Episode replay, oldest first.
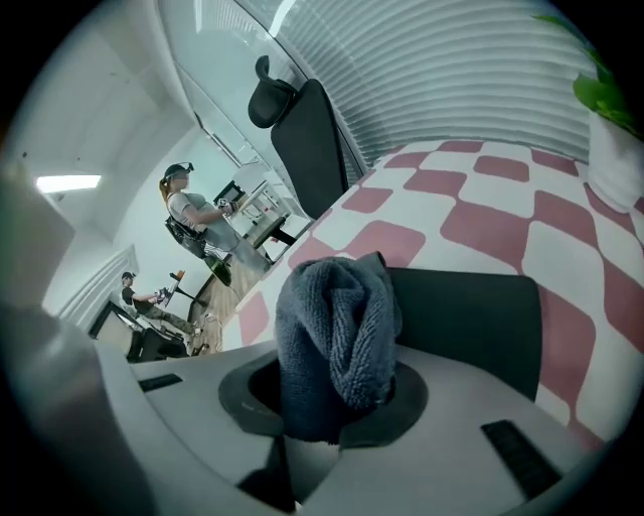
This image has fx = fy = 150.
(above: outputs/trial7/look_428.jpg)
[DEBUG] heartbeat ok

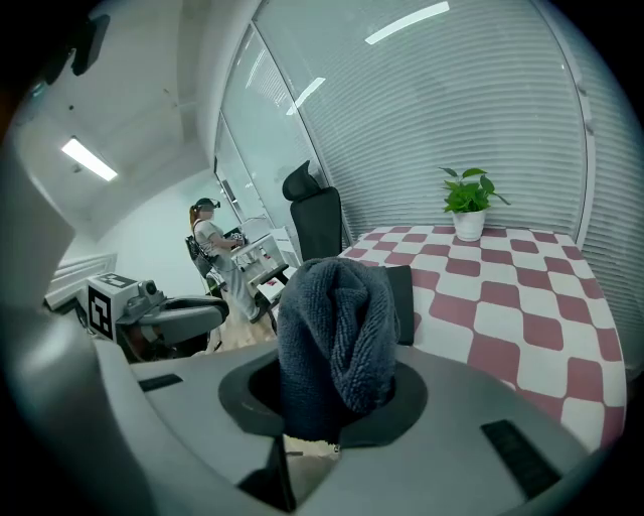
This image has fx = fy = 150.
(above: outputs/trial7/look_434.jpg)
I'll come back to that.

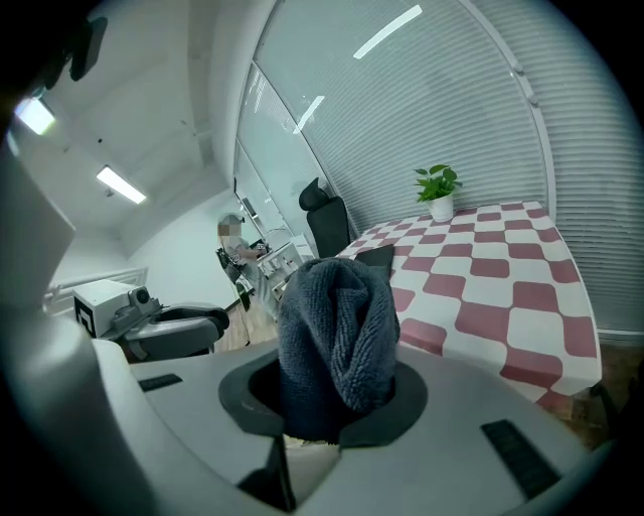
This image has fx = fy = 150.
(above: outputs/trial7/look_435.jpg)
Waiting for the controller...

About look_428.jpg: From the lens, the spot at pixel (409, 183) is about 20.6 centimetres away.
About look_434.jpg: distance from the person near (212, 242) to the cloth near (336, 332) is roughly 171.9 centimetres
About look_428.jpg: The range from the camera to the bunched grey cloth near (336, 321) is 6.5 centimetres.
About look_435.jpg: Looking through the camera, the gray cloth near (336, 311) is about 6.6 centimetres away.
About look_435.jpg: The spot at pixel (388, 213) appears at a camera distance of 82.7 centimetres.
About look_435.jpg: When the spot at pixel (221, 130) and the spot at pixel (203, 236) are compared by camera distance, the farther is the spot at pixel (203, 236).
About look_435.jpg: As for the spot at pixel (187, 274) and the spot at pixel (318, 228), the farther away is the spot at pixel (187, 274).
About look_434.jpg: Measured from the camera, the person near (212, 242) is 134.9 centimetres away.
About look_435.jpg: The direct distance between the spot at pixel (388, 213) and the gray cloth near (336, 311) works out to 89.4 centimetres.
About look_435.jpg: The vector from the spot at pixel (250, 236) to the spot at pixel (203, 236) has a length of 110.0 centimetres.
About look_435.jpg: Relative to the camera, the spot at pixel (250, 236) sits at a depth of 349.0 centimetres.
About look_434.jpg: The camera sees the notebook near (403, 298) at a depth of 28.7 centimetres.
